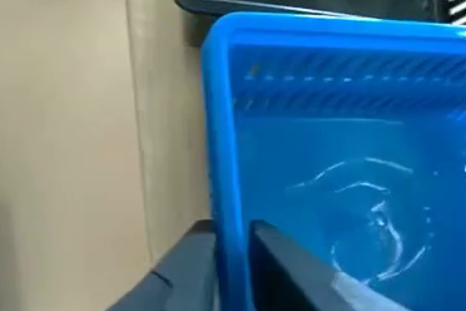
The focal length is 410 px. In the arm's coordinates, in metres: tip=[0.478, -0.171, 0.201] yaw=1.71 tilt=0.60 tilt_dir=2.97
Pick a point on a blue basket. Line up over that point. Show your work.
Blue basket: pixel (392, 215)
Where the gripper would land: (163, 258)
Gap right in the image ≈ 0.083 m
Gap up in the image ≈ 0.016 m
Image right, in the arm's axes = (cos(yaw), sin(yaw)) = (cos(1.71), sin(1.71)) = (-0.139, 0.990)
Image up, in the arm's axes = (-sin(yaw), cos(yaw)) = (-0.990, -0.139)
Move = gap right * image right + gap up * image up = 0.083 * (-0.139, 0.990) + 0.016 * (-0.990, -0.139) = (-0.027, 0.080) m
Goal = tip + move = (0.478, -0.171) + (-0.027, 0.080) = (0.451, -0.091) m
Length of the move = sqrt((-0.027)^2 + 0.080^2) = 0.084 m
Lined up before moving (within 0.02 m)? 0.084 >= 0.02, so no
